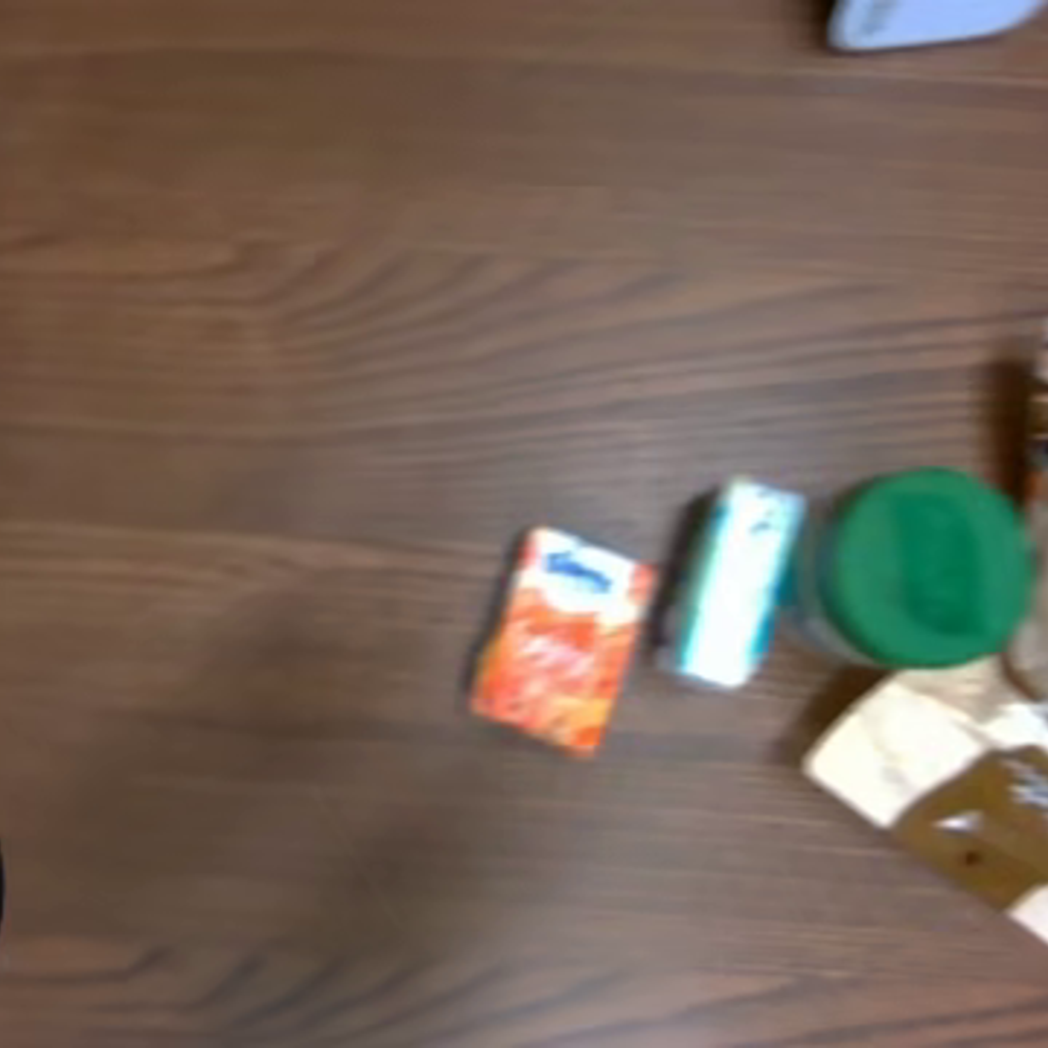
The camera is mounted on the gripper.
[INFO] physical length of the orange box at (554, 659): 7.2 centimetres.
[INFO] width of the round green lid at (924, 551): 6.8 centimetres.
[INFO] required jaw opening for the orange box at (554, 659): 5.0 centimetres.
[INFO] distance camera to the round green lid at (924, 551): 30.2 centimetres.
